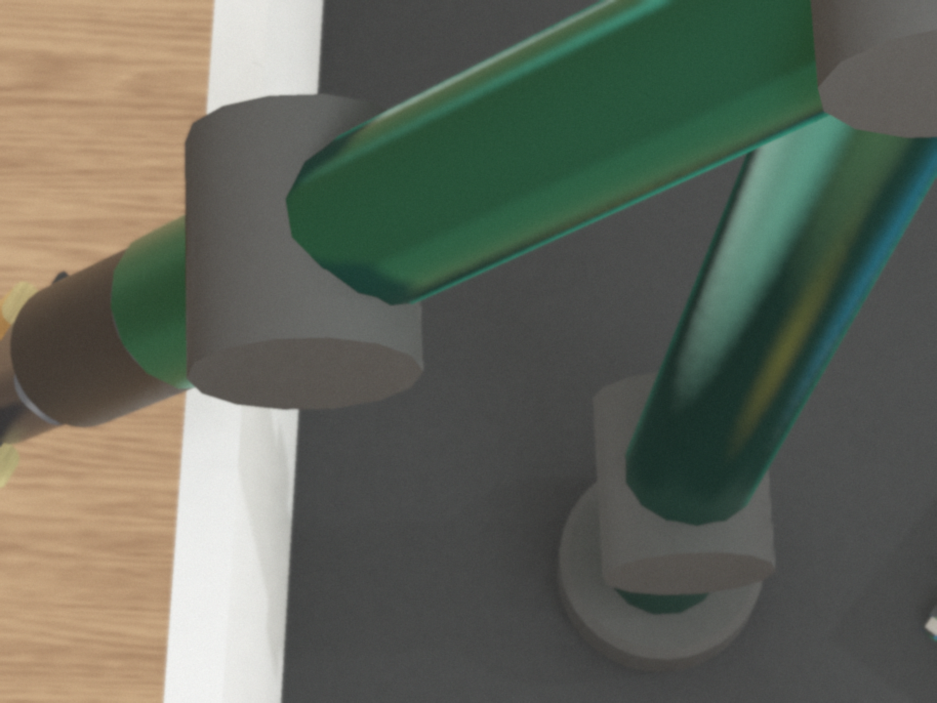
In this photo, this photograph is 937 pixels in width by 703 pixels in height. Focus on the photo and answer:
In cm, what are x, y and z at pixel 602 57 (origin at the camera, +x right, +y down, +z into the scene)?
(3.6, -7.9, 79.2)

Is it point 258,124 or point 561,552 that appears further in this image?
point 561,552

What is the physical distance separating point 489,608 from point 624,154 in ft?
1.949

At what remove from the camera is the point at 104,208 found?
2.281 meters

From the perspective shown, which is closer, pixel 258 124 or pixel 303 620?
pixel 258 124

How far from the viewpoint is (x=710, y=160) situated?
0.798m

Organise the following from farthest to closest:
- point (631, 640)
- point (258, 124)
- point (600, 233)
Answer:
point (600, 233), point (631, 640), point (258, 124)

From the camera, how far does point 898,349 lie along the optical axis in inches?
55.42

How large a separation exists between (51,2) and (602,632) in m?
1.150

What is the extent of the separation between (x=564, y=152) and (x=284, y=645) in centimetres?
59.7

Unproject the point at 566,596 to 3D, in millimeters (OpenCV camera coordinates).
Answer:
(44, 110, 1340)

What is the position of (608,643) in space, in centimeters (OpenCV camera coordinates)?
(6.3, 13.1, 133.1)

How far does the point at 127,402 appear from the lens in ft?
3.200

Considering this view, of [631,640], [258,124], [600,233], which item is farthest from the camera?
[600,233]

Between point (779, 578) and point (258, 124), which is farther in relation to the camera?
point (779, 578)

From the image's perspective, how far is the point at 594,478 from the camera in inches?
54.58

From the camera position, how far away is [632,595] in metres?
1.313

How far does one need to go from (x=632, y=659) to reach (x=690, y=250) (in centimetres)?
20.8

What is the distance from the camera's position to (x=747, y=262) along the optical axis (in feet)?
3.040

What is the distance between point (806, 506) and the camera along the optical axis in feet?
4.538

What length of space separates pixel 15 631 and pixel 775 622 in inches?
37.11

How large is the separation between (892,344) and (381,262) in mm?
598

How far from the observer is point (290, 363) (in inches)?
34.65
